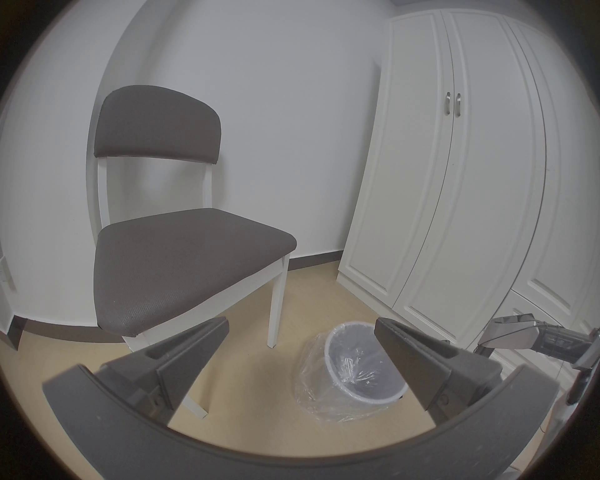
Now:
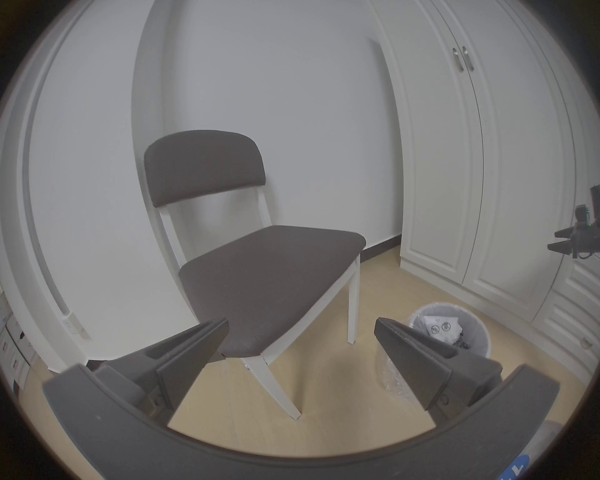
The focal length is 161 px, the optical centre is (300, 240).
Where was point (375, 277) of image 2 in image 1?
[309, 286]
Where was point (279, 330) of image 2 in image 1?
[163, 313]
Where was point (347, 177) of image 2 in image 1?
[304, 181]
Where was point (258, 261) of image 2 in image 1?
[176, 238]
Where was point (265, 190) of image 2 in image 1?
[214, 170]
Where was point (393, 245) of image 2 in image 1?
[335, 259]
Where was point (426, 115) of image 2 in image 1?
[397, 144]
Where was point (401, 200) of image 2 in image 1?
[351, 218]
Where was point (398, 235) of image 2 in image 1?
[341, 250]
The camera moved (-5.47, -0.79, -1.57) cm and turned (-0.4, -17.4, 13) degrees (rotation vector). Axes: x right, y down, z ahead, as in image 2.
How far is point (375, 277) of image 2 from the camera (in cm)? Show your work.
In image 1: (309, 286)
Lens distortion: too large to triangulate
Estimated depth ≈ 89.0 cm
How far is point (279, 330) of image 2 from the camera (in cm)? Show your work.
In image 1: (163, 313)
Lens distortion: too large to triangulate
Estimated depth ≈ 18.0 cm
